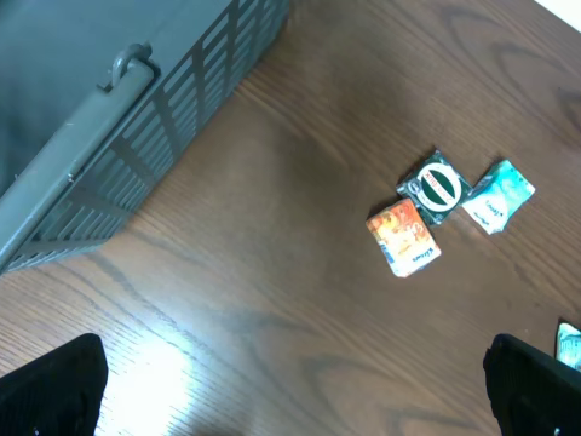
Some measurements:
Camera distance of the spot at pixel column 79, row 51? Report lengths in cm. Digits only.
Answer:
42.8
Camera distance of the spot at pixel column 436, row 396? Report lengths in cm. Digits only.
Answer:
44.5
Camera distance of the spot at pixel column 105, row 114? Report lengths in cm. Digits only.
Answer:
18.1
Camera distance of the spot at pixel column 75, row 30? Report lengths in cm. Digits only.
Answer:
43.1
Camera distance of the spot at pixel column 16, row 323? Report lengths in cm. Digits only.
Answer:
39.0
